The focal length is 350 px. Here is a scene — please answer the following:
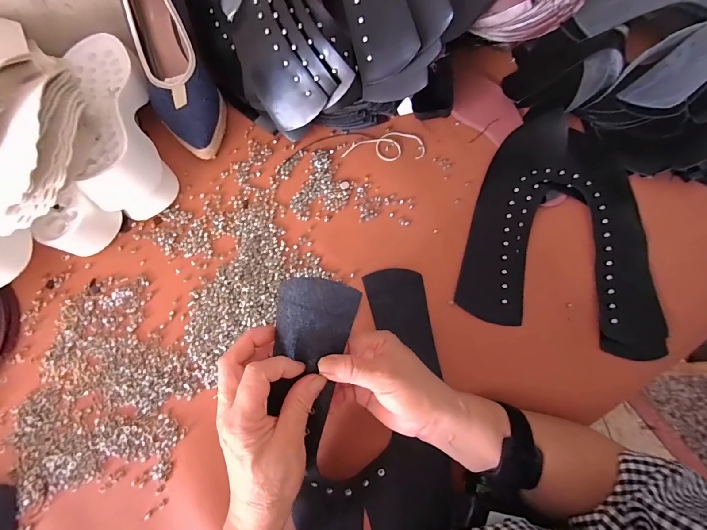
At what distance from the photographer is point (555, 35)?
457mm

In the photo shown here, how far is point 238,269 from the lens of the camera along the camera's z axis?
393mm

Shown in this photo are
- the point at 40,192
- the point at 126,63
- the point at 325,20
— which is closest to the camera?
the point at 40,192

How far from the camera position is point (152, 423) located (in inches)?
13.64

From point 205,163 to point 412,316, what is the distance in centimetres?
31.3

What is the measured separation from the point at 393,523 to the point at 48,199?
0.404 meters

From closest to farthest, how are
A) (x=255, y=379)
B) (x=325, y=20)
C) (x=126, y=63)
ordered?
(x=255, y=379) → (x=325, y=20) → (x=126, y=63)

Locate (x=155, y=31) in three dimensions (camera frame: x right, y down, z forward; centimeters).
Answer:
(-23.7, -27.9, 42.0)

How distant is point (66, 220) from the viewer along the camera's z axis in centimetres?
36.8

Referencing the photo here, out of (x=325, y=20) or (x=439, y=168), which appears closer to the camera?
(x=325, y=20)

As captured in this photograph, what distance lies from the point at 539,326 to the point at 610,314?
0.081 m

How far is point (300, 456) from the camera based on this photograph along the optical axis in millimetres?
256

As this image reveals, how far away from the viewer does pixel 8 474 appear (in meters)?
0.328

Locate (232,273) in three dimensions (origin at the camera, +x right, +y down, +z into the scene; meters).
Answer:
(-0.135, 0.010, 0.391)

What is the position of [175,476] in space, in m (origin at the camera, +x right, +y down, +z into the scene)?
(-0.169, 0.201, 0.333)

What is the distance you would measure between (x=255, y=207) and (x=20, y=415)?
31.2 cm

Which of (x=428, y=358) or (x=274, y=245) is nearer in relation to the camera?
(x=428, y=358)

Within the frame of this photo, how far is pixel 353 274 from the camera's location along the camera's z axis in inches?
15.63

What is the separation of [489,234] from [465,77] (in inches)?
9.10

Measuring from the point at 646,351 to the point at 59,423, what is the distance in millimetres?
588

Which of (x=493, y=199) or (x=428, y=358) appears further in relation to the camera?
(x=493, y=199)

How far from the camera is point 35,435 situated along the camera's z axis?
34.1 centimetres

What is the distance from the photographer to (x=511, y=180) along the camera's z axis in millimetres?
427
